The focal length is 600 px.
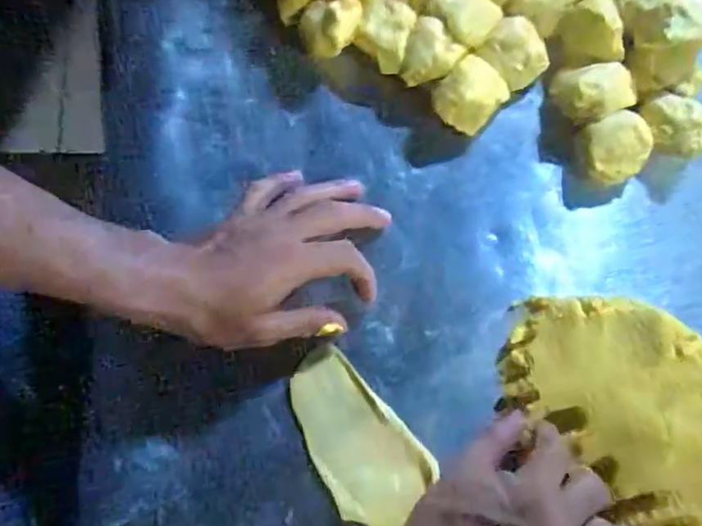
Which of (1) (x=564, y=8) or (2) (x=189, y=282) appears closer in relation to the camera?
(2) (x=189, y=282)

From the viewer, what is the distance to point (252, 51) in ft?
1.595

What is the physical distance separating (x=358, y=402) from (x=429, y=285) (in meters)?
0.102

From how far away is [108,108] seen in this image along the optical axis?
1.606ft

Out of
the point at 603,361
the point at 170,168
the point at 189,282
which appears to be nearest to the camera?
the point at 189,282

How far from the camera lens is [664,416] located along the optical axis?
40.0 cm

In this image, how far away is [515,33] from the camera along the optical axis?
1.469 feet

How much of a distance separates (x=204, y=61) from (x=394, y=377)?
0.295m

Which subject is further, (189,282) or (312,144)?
(312,144)

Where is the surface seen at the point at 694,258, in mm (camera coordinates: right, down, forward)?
(271, -4, 459)

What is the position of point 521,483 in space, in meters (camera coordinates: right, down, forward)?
(0.103, 0.133, 0.359)

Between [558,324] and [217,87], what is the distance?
0.323 metres

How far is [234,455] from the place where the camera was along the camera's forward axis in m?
0.431

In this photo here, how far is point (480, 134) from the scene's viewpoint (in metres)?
0.470

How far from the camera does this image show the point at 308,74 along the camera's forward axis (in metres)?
0.486

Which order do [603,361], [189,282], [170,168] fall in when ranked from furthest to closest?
[170,168] > [603,361] > [189,282]

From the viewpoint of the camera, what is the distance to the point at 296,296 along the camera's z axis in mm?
411

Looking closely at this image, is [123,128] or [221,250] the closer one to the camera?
[221,250]

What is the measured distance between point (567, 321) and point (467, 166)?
0.142 meters

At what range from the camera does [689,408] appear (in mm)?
396

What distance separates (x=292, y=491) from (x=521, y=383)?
18.1 cm

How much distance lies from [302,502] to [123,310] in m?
0.184

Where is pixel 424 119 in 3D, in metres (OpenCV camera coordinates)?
(0.059, -0.115, 0.475)
